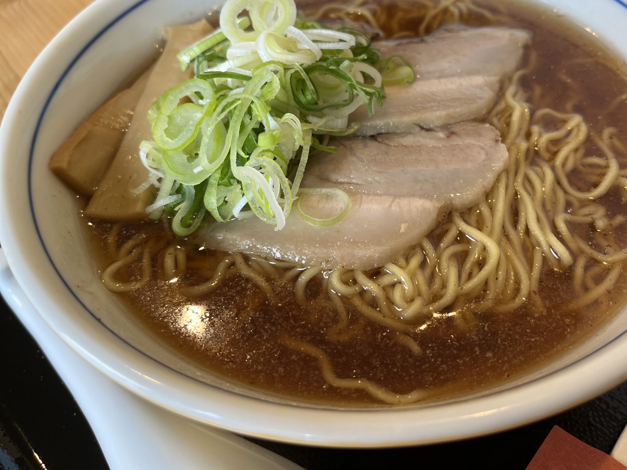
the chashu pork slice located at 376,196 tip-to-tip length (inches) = 3.5
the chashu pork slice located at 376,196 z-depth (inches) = 7.1
